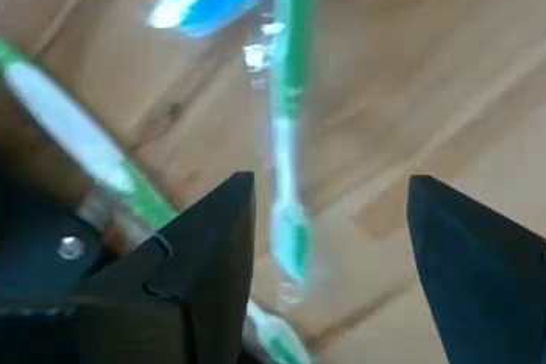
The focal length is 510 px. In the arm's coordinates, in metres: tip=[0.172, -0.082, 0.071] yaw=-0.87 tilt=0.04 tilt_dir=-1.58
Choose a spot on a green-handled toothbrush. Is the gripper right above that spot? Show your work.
Green-handled toothbrush: at (286, 63)
Where the gripper would land: (307, 97)
Error right in the picture ≈ -0.007 m
Error up in the picture ≈ 0.013 m
Picture right, in the arm's axes = (cos(yaw), sin(yaw)) = (cos(-0.87), sin(-0.87)) = (0.645, -0.764)
Picture up, in the arm's axes = (-sin(yaw), cos(yaw)) = (0.764, 0.645)
Move = error right × picture right + error up × picture up = -0.007 × (0.645, -0.764) + 0.013 × (0.764, 0.645) = (0.005, 0.014) m
New position = tip + move = (0.172, -0.082) + (0.005, 0.014) = (0.177, -0.068) m
Length of the move = √(0.005² + 0.014²) = 0.015 m
Lined up (within 0.02 m)? 0.015 < 0.02, so yes
